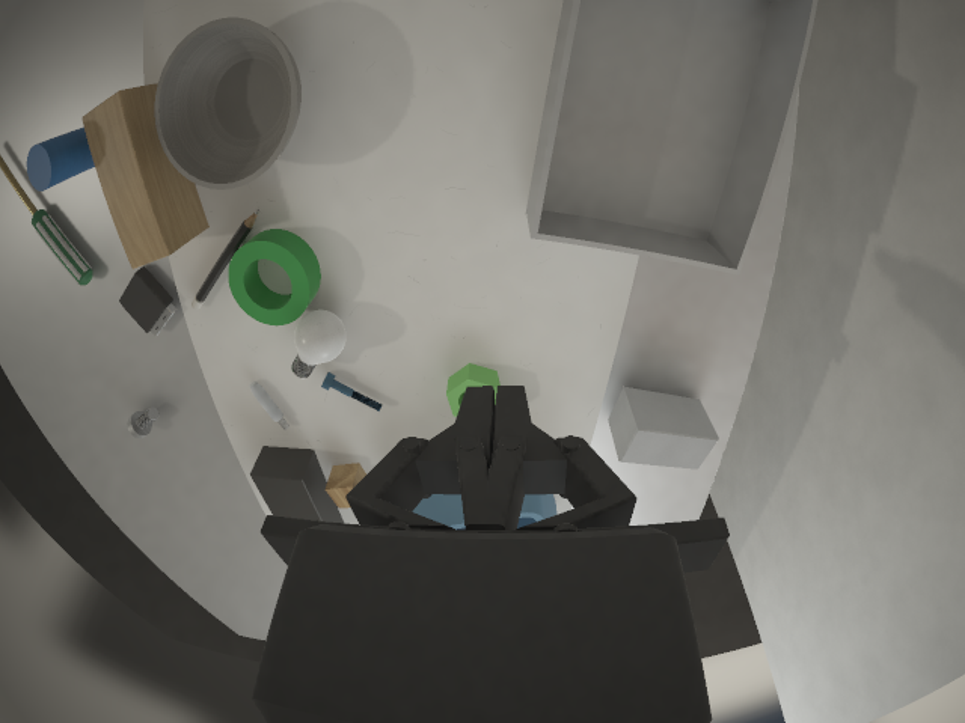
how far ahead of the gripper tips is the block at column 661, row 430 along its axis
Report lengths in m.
approx. 0.086 m
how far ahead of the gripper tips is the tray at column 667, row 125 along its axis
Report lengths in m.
approx. 0.126 m
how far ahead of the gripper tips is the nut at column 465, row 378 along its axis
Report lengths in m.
approx. 0.107 m
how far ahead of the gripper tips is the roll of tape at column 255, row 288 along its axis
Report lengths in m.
approx. 0.108 m
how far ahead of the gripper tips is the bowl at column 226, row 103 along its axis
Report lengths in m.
approx. 0.116 m
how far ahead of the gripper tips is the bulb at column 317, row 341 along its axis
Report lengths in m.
approx. 0.089 m
